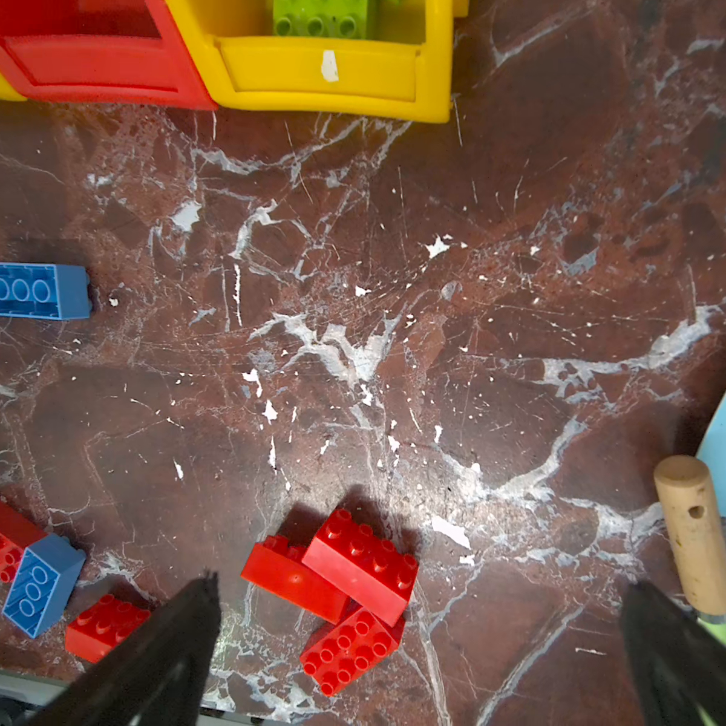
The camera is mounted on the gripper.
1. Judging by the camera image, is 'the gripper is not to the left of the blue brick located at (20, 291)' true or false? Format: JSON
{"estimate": "true"}
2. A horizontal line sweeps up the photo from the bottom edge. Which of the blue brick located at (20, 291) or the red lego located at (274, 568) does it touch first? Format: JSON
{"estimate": "the red lego"}
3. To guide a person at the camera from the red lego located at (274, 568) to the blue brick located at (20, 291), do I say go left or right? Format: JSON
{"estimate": "left"}
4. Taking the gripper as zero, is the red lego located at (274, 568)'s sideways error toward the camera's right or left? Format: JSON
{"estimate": "left"}
